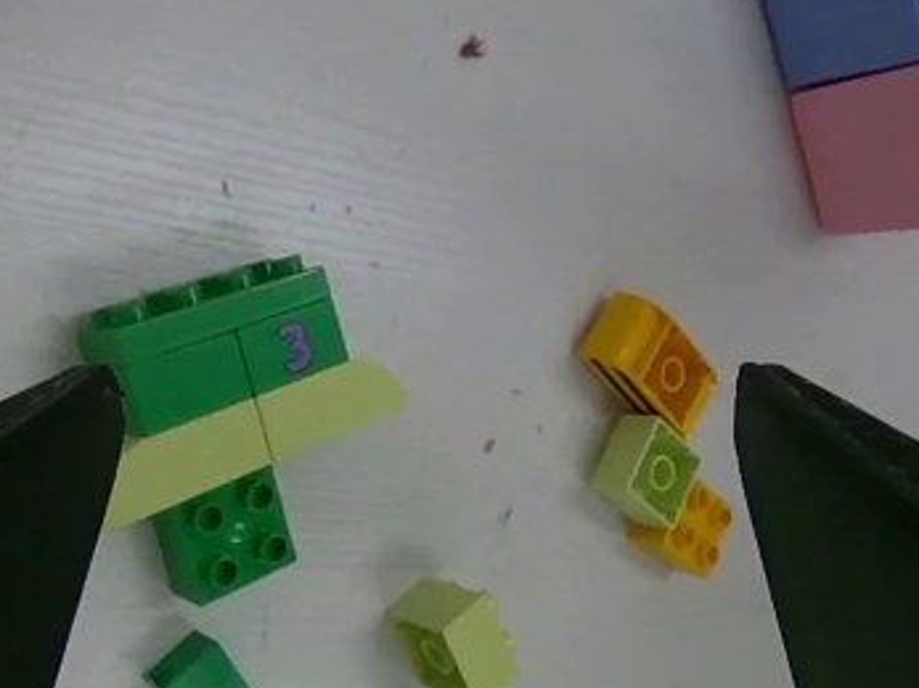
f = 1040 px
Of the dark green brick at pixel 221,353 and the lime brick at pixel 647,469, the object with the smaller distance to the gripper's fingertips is the dark green brick.
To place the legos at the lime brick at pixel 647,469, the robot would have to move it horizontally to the right in the image.
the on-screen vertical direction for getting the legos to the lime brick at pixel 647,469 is up
